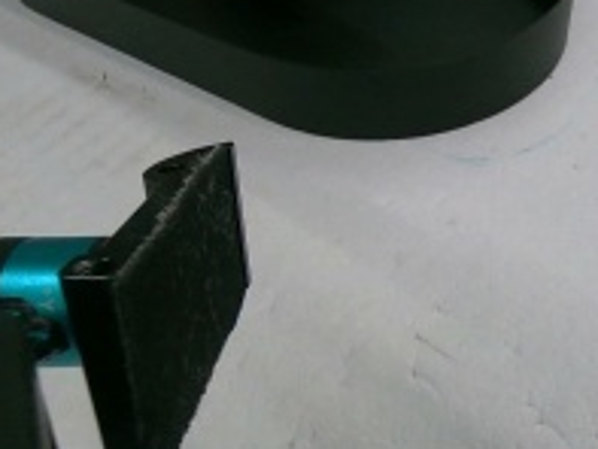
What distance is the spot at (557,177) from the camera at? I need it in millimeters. 206
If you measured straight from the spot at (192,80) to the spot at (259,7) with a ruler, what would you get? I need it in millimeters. 61
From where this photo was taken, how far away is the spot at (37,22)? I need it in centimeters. 32.2
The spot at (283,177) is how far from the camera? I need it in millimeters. 227
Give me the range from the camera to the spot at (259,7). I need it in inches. 12.0
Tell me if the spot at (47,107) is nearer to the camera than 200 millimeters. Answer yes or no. No
